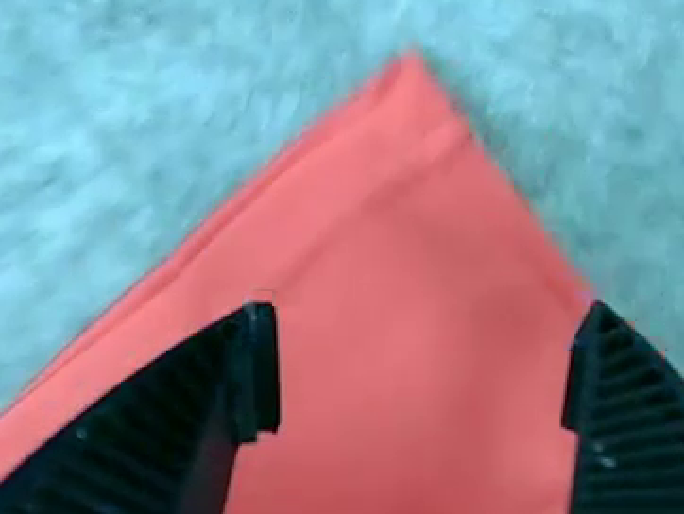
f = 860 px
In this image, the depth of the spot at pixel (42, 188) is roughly 16 cm.
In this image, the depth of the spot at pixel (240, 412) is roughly 12 cm.
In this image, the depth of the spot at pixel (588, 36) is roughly 15 cm.
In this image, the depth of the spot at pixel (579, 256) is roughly 17 cm.
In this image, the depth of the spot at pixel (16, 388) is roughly 17 cm.
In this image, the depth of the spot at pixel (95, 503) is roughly 9 cm.
